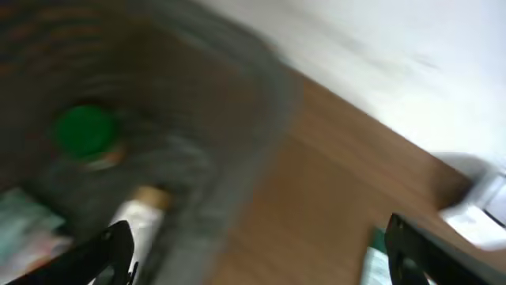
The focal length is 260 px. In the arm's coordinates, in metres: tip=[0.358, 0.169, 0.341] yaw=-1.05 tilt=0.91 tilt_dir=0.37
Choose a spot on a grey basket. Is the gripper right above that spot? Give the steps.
Grey basket: at (190, 79)
Going straight down, the gripper lands at: (210, 255)
Gap right in the image ~ -0.045 m
Gap up in the image ~ 0.185 m
Image right, in the arm's axes = (cos(yaw), sin(yaw)) = (cos(-1.05), sin(-1.05)) = (0.498, -0.867)
Image up, in the arm's axes = (-sin(yaw), cos(yaw)) = (0.867, 0.498)
Move = gap right * image right + gap up * image up = -0.045 * (0.498, -0.867) + 0.185 * (0.867, 0.498) = (0.138, 0.131) m
Goal = tip + move = (0.358, 0.169) + (0.138, 0.131) = (0.496, 0.300) m
Distance to move = sqrt(0.138**2 + 0.131**2) = 0.190 m
Lined up (within 0.02 m)? 0.190 >= 0.02, so no
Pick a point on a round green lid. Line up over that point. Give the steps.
Round green lid: at (87, 126)
Going straight down, the gripper lands at: (210, 255)
Gap right in the image ~ -0.178 m
Gap up in the image ~ 0.150 m
Image right, in the arm's axes = (cos(yaw), sin(yaw)) = (cos(-1.05), sin(-1.05)) = (0.498, -0.867)
Image up, in the arm's axes = (-sin(yaw), cos(yaw)) = (0.867, 0.498)
Move = gap right * image right + gap up * image up = -0.178 * (0.498, -0.867) + 0.150 * (0.867, 0.498) = (0.041, 0.229) m
Goal = tip + move = (0.358, 0.169) + (0.041, 0.229) = (0.399, 0.398) m
Distance to move = sqrt(0.041**2 + 0.229**2) = 0.233 m
Lined up to begin with (within 0.02 m)? 0.233 >= 0.02, so no
